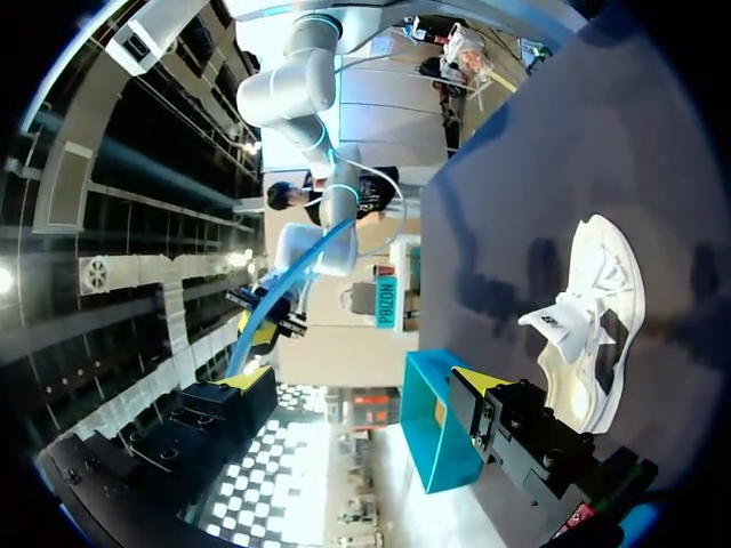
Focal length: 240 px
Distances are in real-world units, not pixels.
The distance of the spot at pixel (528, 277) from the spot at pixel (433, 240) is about 0.55 meters.
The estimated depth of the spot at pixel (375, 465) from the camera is 4.70 meters.
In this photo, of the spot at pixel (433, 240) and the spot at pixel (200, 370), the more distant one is the spot at pixel (200, 370).
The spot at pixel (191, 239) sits 4.62 meters from the camera.
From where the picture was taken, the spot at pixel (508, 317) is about 0.43 meters away.
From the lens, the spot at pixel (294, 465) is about 4.57 meters away.
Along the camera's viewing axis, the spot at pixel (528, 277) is 0.38 meters out.
